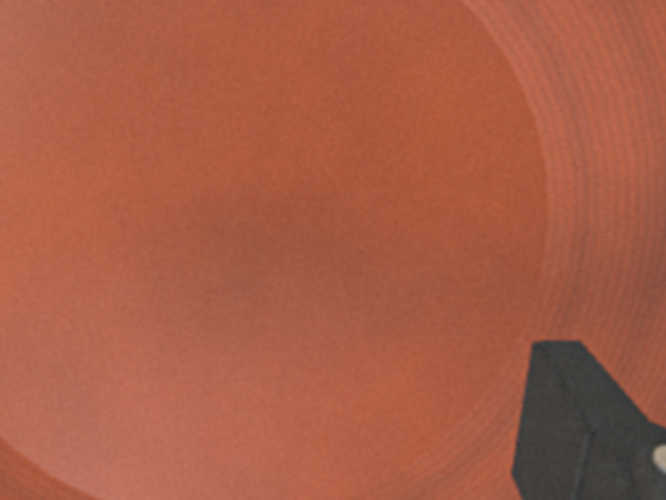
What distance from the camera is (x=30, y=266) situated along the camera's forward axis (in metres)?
0.19

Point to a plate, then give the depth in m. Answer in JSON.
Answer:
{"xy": [221, 161], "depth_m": 0.194}

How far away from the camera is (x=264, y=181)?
0.20m

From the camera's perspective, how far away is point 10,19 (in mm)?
176

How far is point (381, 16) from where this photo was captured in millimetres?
190

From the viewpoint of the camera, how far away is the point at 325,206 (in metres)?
0.20

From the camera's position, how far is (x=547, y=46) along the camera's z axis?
196 millimetres

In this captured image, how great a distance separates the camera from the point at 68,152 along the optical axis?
0.19 metres
